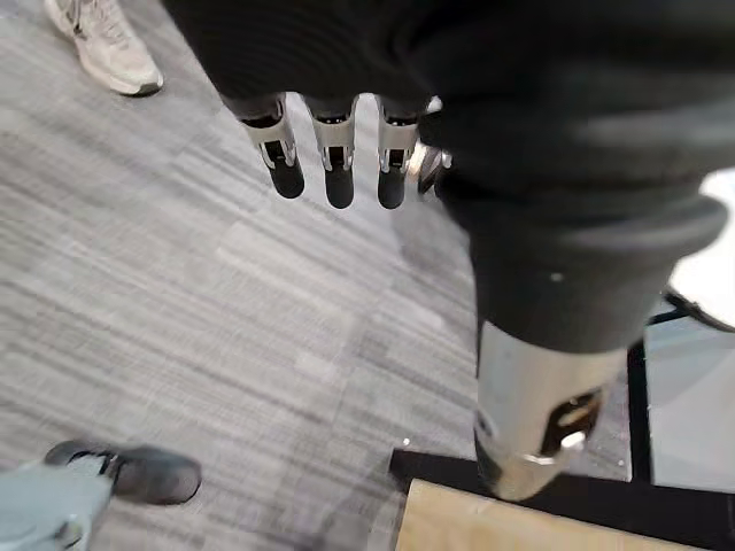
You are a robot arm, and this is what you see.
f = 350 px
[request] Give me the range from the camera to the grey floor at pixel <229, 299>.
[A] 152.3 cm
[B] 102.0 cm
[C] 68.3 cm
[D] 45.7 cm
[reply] C
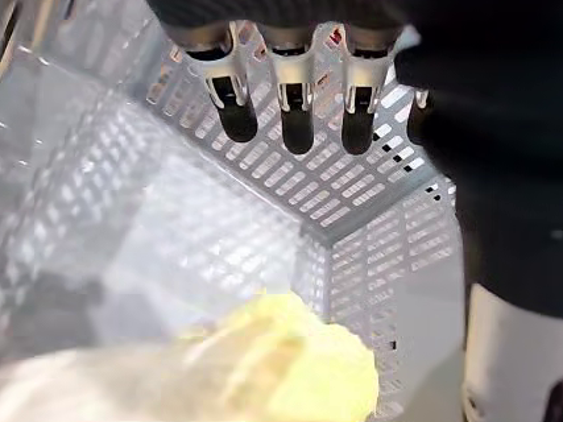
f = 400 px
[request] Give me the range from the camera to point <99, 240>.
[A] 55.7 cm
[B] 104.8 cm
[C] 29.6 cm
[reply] C
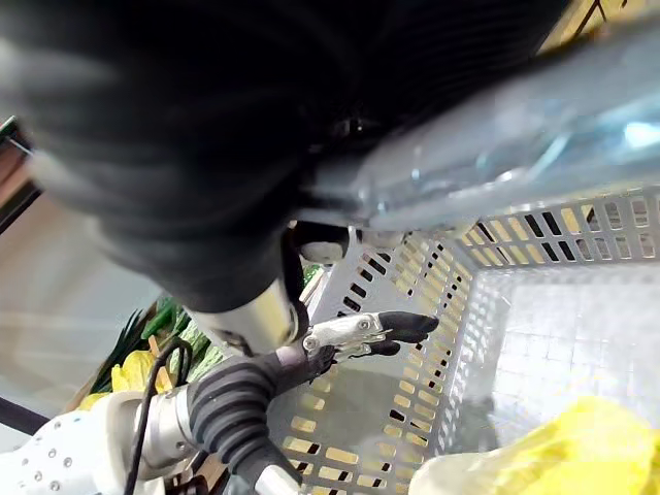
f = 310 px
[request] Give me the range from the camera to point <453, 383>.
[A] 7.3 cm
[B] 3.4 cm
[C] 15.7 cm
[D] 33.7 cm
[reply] D
